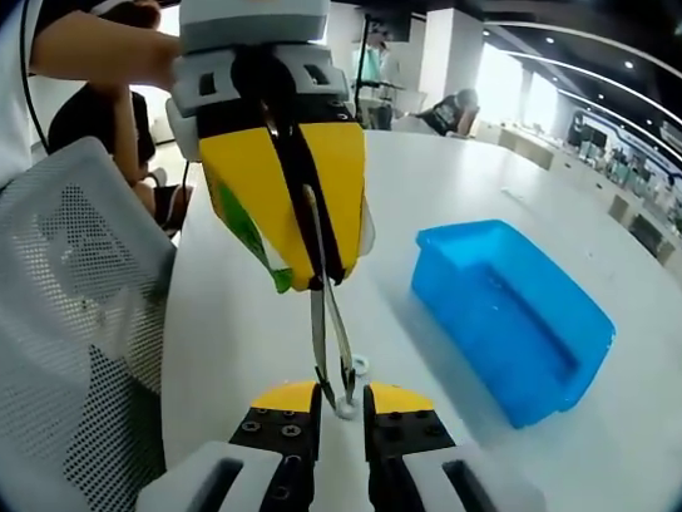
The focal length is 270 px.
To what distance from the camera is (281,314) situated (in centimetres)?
19.0

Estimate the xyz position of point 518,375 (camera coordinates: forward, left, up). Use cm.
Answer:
(12.1, -10.7, -7.1)

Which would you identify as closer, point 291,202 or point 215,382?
point 291,202

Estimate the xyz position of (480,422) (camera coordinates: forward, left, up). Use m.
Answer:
(0.127, -0.089, -0.105)

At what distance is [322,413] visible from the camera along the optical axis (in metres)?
0.133

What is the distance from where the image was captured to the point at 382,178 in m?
0.424

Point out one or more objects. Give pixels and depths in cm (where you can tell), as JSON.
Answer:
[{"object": "tweezers", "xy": [320, 335]}, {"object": "blue container", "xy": [483, 335], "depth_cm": 15.0}, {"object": "washer", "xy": [349, 407]}]

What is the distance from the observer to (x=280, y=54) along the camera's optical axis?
9.9cm

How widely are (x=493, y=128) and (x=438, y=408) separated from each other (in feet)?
10.951

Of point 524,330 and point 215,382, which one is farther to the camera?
point 524,330

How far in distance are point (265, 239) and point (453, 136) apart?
7.535ft

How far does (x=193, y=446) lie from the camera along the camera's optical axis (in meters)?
0.103

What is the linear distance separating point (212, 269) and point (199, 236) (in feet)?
0.206

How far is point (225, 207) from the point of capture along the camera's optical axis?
0.078 meters

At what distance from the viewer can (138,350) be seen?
151mm

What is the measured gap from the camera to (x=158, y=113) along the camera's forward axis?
9.498 ft

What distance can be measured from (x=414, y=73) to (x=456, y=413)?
4550 millimetres

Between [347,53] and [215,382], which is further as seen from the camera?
[347,53]
